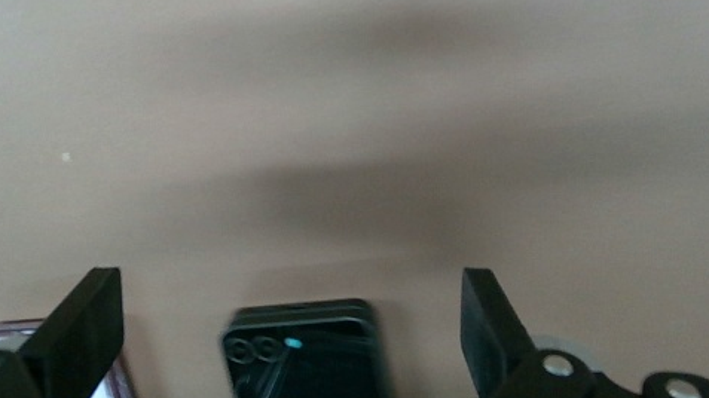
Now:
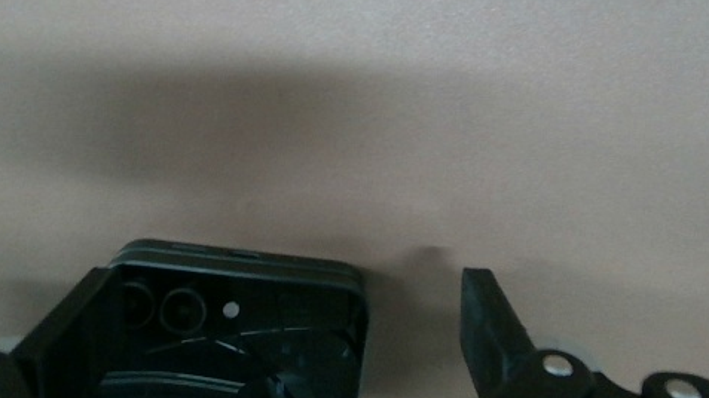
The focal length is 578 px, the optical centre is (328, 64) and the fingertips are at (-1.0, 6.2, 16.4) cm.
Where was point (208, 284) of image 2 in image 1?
[278, 332]
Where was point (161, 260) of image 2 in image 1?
[250, 322]
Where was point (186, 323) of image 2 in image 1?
[271, 355]
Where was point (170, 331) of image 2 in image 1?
[264, 361]
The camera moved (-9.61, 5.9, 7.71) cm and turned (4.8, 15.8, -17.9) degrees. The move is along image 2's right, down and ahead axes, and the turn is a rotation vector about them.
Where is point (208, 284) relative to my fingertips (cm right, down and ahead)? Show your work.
Same point in image 1: (278, 332)
Lens distortion: small
Corrected for the turn = (278, 332) rotated by (-4.8, -15.8, 17.9) degrees = (3, 361)
Parallax in x = 3 - 208 = -205 px
Pixels from centre = 3 - 328 = -325 px
Depth = (focal length · move right - pixels from centre · move ahead) / parallax = (578 · (-9.61) - (-325) · 7.71) / (-205) = (-5554.58 - (-2505.75)) / (-205) = -3048.83 / (-205) = 14.9 cm
Right of the camera = (x - centre x) · depth / focal length = (208 - 328) · 14.9 / 578 = -3.1 cm
Down from the camera = (y - centre y) · depth / focal length = (284 - 64) · 14.9 / 578 = 5.7 cm
Offset = (right, down, depth) - fingertips = (-3.1, 5.7, 14.9) - (-1.0, 6.2, 16.4) = (-2.1, -0.5, -1.5) cm
If I closed now, would that point be between the fingertips? maybe
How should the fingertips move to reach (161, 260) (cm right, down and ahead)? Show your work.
Same point in image 1: (250, 322)
Lens distortion: small
Corrected for the turn = (250, 322) rotated by (-4.8, -15.8, 17.9) degrees = (-27, 343)
Parallax in x = -27 - 161 = -188 px
Pixels from centre = -27 - 328 = -355 px
Depth = (focal length · move right - pixels from centre · move ahead) / parallax = (578 · (-9.61) - (-355) · 7.71) / (-188) = (-5554.58 - (-2737.05)) / (-188) = -2817.53 / (-188) = 15.0 cm
Right of the camera = (x - centre x) · depth / focal length = (161 - 328) · 15.0 / 578 = -4.3 cm
Down from the camera = (y - centre y) · depth / focal length = (260 - 64) · 15.0 / 578 = 5.1 cm
Offset = (right, down, depth) - fingertips = (-4.3, 5.1, 15.0) - (-1.0, 6.2, 16.4) = (-3.3, -1.1, -1.4) cm
If I closed now, would that point be between the fingertips? maybe
